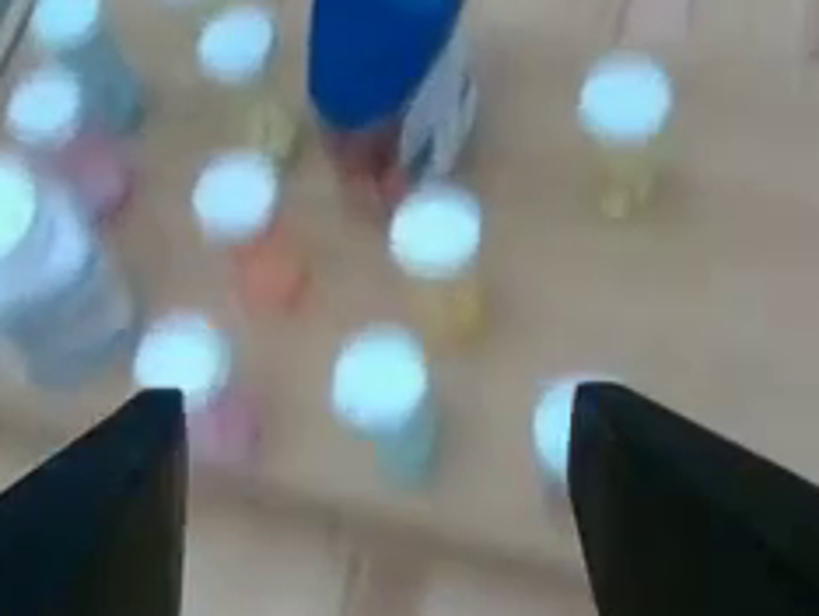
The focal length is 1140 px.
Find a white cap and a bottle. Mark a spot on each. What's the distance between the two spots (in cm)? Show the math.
White cap: pixel (439, 215), depth ≈ 33.5 cm
Bottle: pixel (33, 295), depth ≈ 35.7 cm
Offset across the image ≈ 12.7 cm
Depth offset = 35.7 − 33.5 = 2.2 cm
Distance = √(offset across the image² + depth offset²) = √(12.7² + 2.2²) = 12.9 cm
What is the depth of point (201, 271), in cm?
41.6
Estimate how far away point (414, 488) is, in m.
0.360
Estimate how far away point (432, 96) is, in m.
0.360
